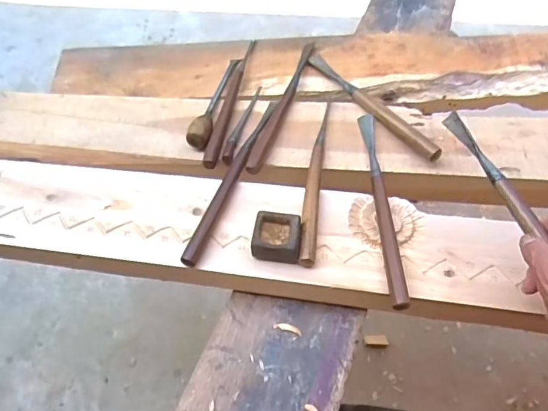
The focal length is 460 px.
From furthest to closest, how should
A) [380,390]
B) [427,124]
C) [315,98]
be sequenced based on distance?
1. [380,390]
2. [315,98]
3. [427,124]

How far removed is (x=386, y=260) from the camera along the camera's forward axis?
47.0cm

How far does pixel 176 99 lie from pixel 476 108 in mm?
427

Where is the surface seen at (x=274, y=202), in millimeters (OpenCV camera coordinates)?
(0, -3, 526)

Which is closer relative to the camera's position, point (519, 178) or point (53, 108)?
point (519, 178)

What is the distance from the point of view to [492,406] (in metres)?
0.957

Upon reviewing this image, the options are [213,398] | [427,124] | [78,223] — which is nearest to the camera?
[213,398]

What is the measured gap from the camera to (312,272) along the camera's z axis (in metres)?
0.480

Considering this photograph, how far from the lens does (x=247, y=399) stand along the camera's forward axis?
461mm

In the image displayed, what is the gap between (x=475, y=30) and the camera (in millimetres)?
1696

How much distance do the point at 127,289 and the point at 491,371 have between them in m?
0.835

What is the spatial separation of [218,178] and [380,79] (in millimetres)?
276

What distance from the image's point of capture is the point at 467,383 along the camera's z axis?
0.977 m

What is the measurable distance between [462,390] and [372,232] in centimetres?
65.7

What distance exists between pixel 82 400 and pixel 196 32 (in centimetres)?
124.2

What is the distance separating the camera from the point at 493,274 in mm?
467

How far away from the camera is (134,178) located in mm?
562

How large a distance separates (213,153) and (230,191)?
55 mm

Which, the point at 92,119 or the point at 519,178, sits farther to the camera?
the point at 92,119

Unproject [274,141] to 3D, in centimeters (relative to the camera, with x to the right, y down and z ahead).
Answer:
(0.0, -7.9, 57.6)

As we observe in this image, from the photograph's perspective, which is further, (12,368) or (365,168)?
(12,368)

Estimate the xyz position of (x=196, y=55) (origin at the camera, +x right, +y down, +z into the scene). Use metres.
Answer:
(-0.116, -0.226, 0.699)

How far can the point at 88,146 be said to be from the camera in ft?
1.952
